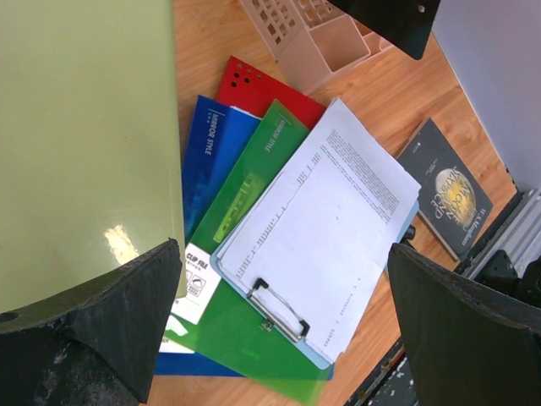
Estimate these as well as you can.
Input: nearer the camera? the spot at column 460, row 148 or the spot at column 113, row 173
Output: the spot at column 113, row 173
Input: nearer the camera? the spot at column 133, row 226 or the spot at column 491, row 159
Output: the spot at column 133, row 226
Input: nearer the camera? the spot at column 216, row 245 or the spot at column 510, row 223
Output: the spot at column 216, row 245
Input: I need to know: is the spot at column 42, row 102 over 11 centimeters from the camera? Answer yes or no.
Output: yes
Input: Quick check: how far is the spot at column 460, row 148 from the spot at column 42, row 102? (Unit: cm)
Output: 68.8 centimeters
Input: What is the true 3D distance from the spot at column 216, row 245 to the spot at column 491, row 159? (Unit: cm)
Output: 62.1 centimeters
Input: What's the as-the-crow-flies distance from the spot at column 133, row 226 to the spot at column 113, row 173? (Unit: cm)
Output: 3.7 centimeters
